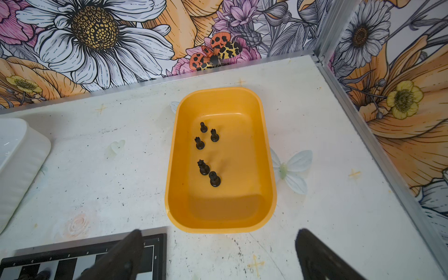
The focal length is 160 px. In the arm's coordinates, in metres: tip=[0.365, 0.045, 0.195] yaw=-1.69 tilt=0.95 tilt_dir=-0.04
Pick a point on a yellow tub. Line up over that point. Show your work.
Yellow tub: at (230, 201)
Where the gripper would land: (231, 235)
Offset right in the image ≈ 0.001 m
Offset up in the image ≈ 0.050 m
Image right, in the arm's axes = (cos(yaw), sin(yaw)) = (cos(-1.69), sin(-1.69)) = (-0.119, -0.993)
Image up, in the arm's axes = (-sin(yaw), cos(yaw)) = (0.993, -0.119)
Move = offset right · image right + offset up · image up = 0.001 · (-0.119, -0.993) + 0.050 · (0.993, -0.119) = (0.050, -0.007) m
Target = tip + move = (0.365, 0.045) + (0.050, -0.007) = (0.415, 0.038) m
Distance to move = √(0.050² + (-0.007)²) = 0.050 m
Lined up before the move (within 0.02 m)? 0.050 ≥ 0.02, so no
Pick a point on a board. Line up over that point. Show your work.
Board: at (155, 242)
Where the gripper would land: (231, 235)
Offset right in the image ≈ -0.122 m
Offset up in the image ≈ -0.008 m
Image right, in the arm's axes = (cos(yaw), sin(yaw)) = (cos(-1.69), sin(-1.69)) = (-0.119, -0.993)
Image up, in the arm's axes = (-sin(yaw), cos(yaw)) = (0.993, -0.119)
Move = offset right · image right + offset up · image up = -0.122 · (-0.119, -0.993) + (-0.008) · (0.993, -0.119) = (0.007, 0.122) m
Target = tip + move = (0.365, 0.045) + (0.007, 0.122) = (0.372, 0.167) m
Distance to move = √(0.007² + 0.122²) = 0.122 m
Lined up before the move (within 0.02 m)? 0.122 ≥ 0.02, so no
